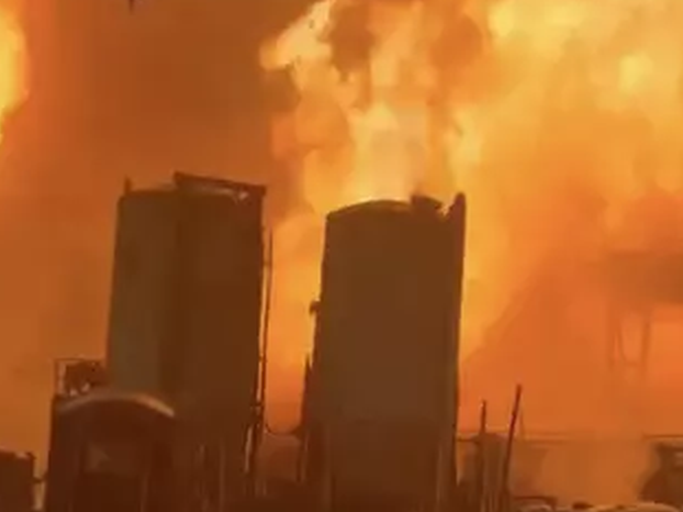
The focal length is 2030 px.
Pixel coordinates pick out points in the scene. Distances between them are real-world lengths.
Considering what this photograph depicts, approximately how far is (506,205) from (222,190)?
82.3 ft

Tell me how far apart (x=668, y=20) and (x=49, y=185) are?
665 inches

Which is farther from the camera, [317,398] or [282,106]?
[282,106]

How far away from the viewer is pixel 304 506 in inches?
1055

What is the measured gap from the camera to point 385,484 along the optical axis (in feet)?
87.8

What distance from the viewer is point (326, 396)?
87.9ft

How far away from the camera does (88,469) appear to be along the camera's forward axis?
73.6 feet

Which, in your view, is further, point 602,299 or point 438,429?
point 602,299

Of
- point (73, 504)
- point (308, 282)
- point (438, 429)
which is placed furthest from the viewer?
point (308, 282)

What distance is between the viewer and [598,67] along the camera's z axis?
5249 centimetres

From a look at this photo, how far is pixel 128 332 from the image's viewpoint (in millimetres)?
27457

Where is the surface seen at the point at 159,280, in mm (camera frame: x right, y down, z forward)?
(-2372, 310, 27408)

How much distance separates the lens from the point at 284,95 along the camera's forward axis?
170 ft

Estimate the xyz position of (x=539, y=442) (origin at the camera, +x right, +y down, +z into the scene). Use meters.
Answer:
(4.39, 4.16, 45.33)

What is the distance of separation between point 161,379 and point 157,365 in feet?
0.61

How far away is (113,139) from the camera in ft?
180

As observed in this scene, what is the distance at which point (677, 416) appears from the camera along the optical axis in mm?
58085

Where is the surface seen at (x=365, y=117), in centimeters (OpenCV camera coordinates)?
(60, -343, 5065)

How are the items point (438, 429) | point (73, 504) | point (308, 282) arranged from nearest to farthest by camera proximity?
point (73, 504), point (438, 429), point (308, 282)

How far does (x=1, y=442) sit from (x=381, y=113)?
471 inches

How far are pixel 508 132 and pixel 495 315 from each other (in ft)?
16.1

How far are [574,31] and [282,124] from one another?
7782 millimetres
